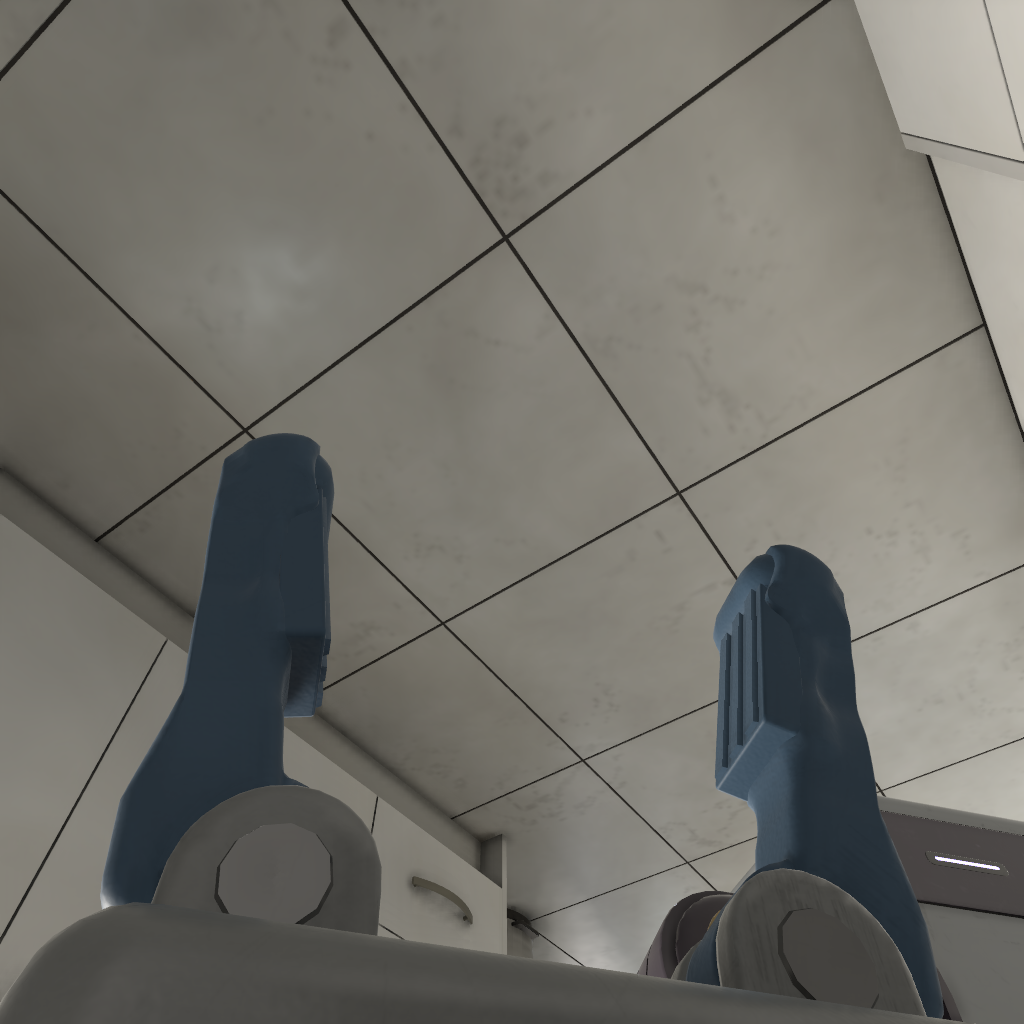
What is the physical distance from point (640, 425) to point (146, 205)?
76.2cm

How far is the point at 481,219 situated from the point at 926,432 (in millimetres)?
778

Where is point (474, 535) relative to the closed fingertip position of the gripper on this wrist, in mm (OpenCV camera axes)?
(-70, 36, 1128)

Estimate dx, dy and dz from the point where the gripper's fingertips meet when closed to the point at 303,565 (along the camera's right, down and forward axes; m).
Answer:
(-0.031, 0.002, -0.031)

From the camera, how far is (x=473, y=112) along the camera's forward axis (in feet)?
2.926

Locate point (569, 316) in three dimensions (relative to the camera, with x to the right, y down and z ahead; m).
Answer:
(0.083, -0.283, 1.037)

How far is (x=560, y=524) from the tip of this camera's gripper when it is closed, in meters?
1.120

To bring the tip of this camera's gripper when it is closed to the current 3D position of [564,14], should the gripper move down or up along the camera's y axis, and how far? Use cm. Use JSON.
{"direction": "up", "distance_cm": 58.8}

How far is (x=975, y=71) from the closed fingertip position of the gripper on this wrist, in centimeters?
71.1

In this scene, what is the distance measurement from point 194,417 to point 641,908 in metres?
1.711

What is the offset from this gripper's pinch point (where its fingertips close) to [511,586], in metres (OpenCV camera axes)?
(-0.005, 0.132, 1.195)

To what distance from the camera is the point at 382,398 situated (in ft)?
3.625

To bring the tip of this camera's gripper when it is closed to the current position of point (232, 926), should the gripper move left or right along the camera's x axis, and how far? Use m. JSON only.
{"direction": "left", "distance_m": 0.021}

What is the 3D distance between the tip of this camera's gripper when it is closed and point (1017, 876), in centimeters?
44.6

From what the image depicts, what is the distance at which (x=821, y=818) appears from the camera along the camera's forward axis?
0.081 meters

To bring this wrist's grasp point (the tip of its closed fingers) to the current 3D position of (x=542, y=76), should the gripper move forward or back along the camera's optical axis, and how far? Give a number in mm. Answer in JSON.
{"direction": "forward", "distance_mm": 748}

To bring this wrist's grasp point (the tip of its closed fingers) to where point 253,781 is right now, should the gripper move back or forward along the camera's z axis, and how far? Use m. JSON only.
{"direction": "back", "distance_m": 0.055}

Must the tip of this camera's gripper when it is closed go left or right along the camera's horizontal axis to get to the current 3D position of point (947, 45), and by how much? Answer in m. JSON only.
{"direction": "right", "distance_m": 0.368}

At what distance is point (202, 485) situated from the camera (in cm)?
118.8

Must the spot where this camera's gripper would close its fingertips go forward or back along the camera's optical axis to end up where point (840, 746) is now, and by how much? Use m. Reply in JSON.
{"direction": "back", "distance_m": 0.033}
